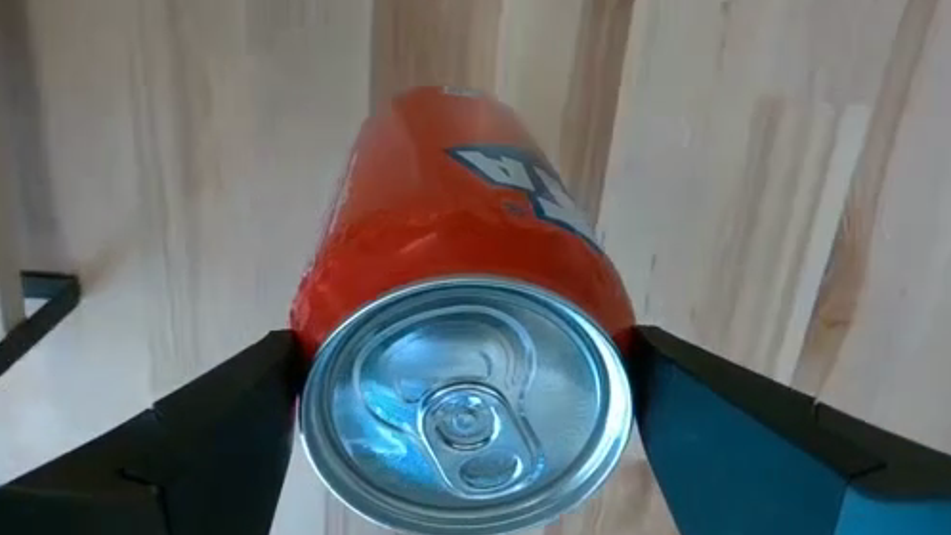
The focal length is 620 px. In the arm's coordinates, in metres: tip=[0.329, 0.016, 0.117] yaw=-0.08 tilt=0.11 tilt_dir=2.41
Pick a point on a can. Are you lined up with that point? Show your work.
Can: pixel (464, 316)
Going straight down, the gripper lands at: (468, 361)
Offset right in the picture: about 0.000 m
Offset up in the picture: about 0.013 m
Picture right, in the arm's axes = (cos(yaw), sin(yaw)) = (cos(-0.08), sin(-0.08)) = (0.997, -0.080)
Picture up, in the arm's axes = (-sin(yaw), cos(yaw)) = (0.080, 0.997)
Move = offset right * picture right + offset up * picture up = 0.000 * (0.997, -0.080) + 0.013 * (0.080, 0.997) = (0.001, 0.013) m
Target = tip + move = (0.329, 0.016) + (0.001, 0.013) = (0.330, 0.029) m
Length of the move = sqrt(0.001^2 + 0.013^2) = 0.013 m
Lined up (within 0.02 m)? 0.013 < 0.02, so yes
